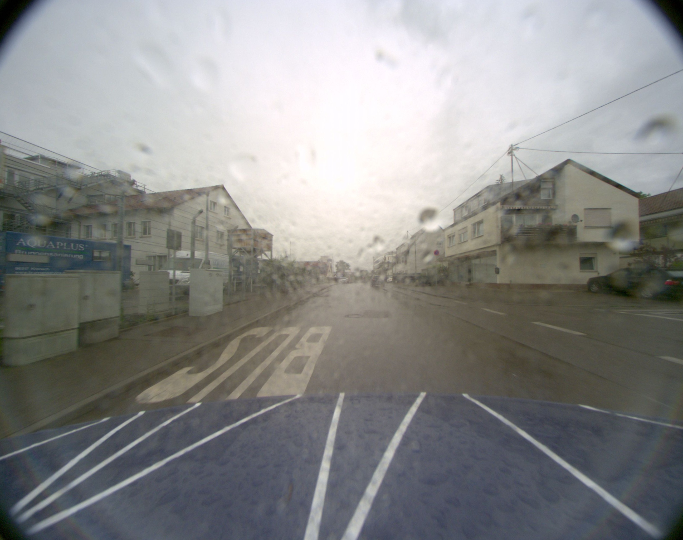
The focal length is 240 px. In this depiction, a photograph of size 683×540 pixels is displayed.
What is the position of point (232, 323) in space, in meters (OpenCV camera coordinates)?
(-3.47, 1.58, 7.56)

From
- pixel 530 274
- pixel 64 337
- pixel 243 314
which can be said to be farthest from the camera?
pixel 530 274

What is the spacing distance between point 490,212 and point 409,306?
43.2 feet

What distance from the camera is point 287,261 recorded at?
18483 mm

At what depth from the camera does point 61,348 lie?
13.7 ft

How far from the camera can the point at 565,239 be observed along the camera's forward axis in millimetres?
16516

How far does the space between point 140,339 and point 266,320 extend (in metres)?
3.45

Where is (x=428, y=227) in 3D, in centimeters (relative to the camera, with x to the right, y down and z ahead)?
(1699, -890, 4747)

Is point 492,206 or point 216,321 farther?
point 492,206

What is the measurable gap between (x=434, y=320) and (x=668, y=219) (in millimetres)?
26641

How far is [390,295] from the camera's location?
1774 centimetres

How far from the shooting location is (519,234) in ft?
54.8

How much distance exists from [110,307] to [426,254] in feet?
157

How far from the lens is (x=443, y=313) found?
982 cm

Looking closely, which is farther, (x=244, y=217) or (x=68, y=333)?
(x=244, y=217)

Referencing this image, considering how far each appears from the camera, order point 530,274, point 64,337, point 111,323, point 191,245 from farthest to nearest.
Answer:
point 530,274
point 191,245
point 111,323
point 64,337

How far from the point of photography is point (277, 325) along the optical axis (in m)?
7.73

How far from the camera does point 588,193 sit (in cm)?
1719

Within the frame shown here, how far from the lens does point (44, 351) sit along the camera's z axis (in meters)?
3.93

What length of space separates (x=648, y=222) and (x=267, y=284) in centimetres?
3295

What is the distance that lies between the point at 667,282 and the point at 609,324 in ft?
30.4

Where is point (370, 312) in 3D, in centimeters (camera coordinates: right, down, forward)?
(116, 166, 1011)

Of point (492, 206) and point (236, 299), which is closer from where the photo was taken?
point (236, 299)
